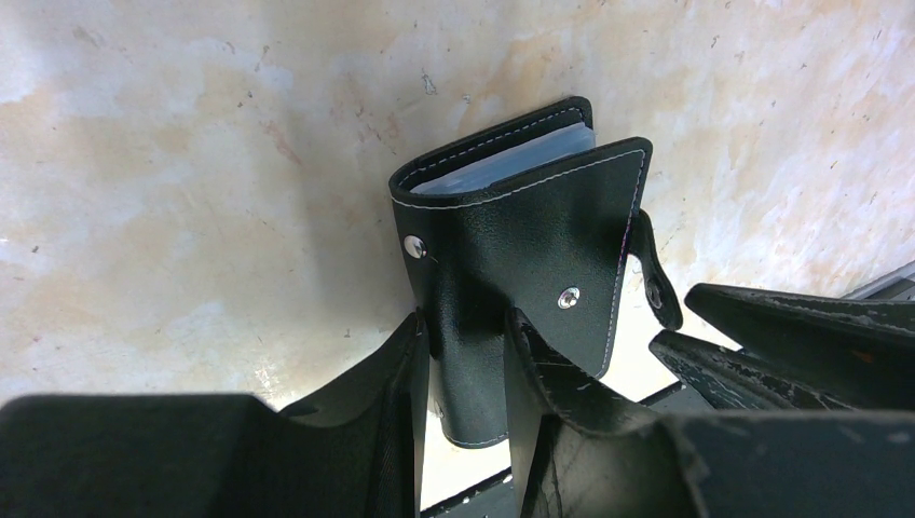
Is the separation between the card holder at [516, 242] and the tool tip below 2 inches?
yes

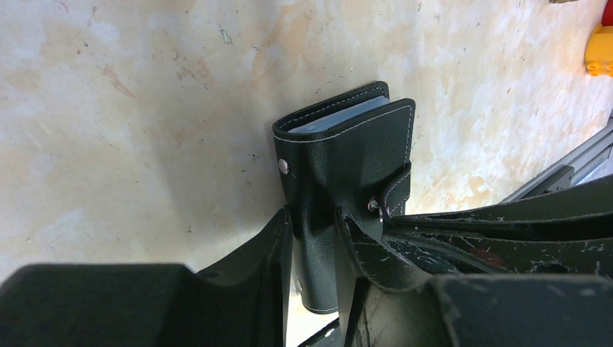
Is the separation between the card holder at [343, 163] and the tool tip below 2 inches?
yes

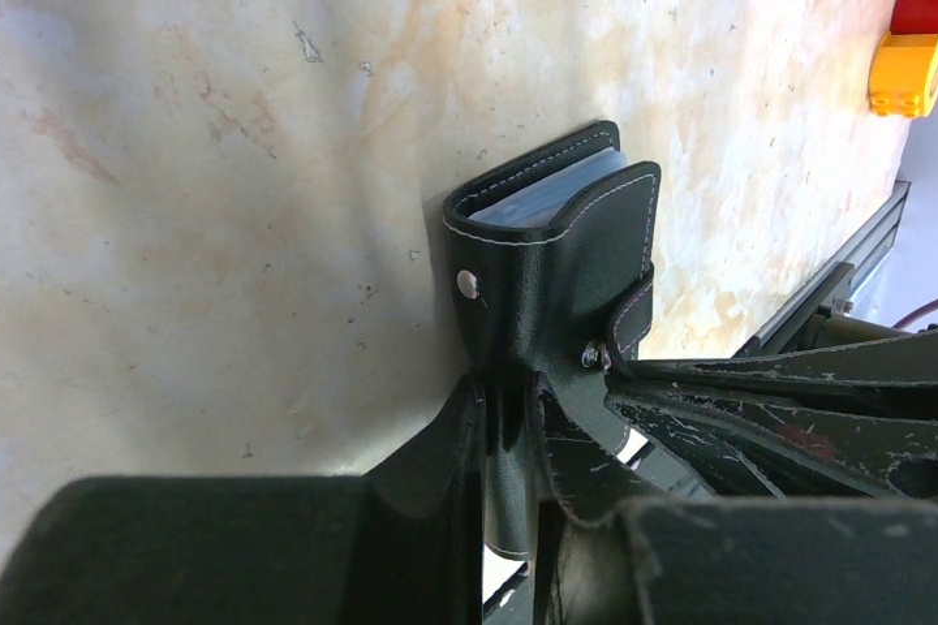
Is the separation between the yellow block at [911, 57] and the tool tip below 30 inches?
yes

